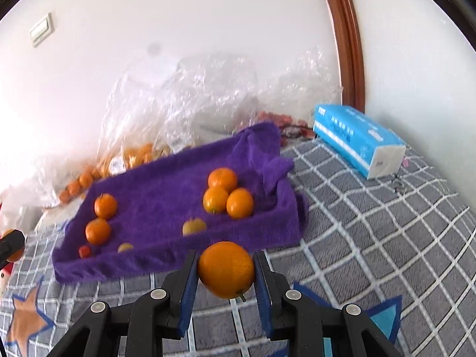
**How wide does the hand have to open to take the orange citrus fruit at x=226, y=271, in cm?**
Roughly 3.1 centimeters

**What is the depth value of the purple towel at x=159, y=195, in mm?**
Roughly 317 millimeters

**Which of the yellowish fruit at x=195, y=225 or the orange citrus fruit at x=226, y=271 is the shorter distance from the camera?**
The orange citrus fruit

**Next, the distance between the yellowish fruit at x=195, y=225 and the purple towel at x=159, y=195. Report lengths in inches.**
Roughly 5.1 inches

